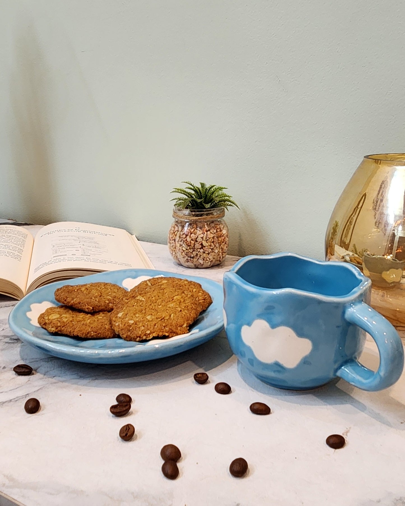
grip width for the glass jar @ column 198, row 237 ... 6 cm
closest between the book page @ column 82, row 249 and the stack of cookies @ column 126, row 309 ... the stack of cookies
direct distance the book page @ column 82, row 249–the glass jar @ column 198, row 237 ... 11 cm
max dimension of the blue saucer plate @ column 115, row 344 ... 15 cm
